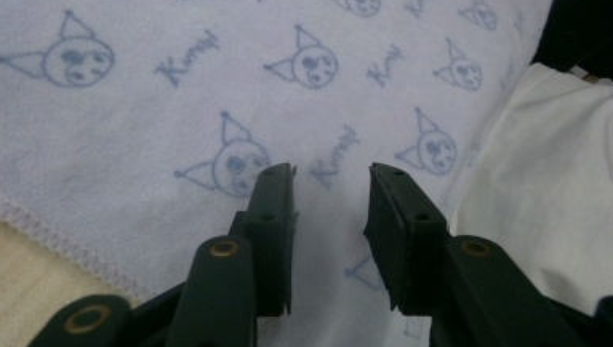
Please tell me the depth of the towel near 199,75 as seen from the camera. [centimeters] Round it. 11cm
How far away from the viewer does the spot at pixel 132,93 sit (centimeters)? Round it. 10cm
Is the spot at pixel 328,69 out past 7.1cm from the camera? yes
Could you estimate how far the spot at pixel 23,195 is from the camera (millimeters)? 84mm
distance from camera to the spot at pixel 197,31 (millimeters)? 127mm
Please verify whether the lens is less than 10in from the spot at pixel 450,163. yes
